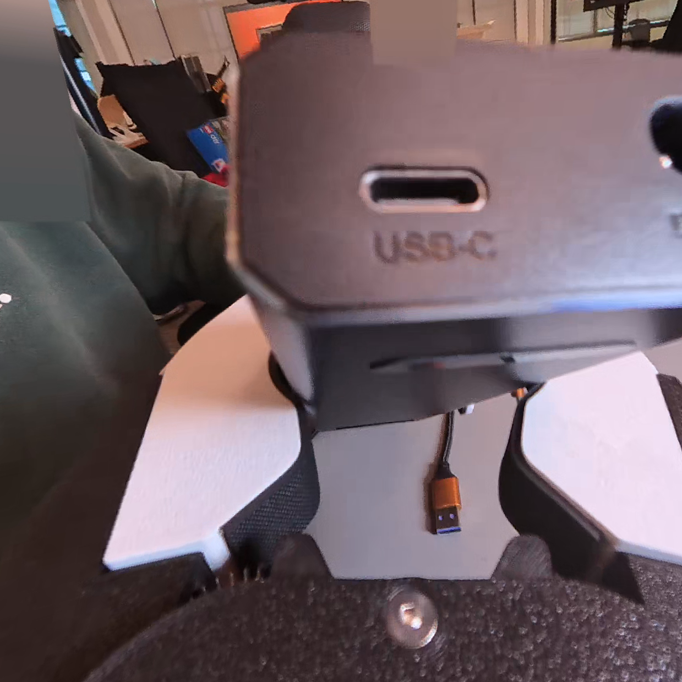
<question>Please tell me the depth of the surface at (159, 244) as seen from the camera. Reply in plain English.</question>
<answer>The camera's distance to the surface at (159, 244) comes out to 462 mm.</answer>
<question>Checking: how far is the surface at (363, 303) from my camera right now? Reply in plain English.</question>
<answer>The picture puts the surface at (363, 303) at a depth of 38 mm.</answer>
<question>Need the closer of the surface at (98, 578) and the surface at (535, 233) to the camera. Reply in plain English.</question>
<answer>Of the surface at (98, 578) and the surface at (535, 233), the shallower in depth is the surface at (535, 233).</answer>
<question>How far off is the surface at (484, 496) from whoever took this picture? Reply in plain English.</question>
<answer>Along the camera's viewing axis, the surface at (484, 496) is 237 mm out.</answer>
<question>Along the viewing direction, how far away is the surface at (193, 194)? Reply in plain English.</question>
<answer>From where the picture was taken, the surface at (193, 194) is about 474 mm away.</answer>
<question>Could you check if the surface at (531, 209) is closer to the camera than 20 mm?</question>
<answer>no</answer>
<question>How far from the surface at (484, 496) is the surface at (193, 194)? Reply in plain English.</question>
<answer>The direct distance between the surface at (193, 194) and the surface at (484, 496) works out to 403 mm.</answer>
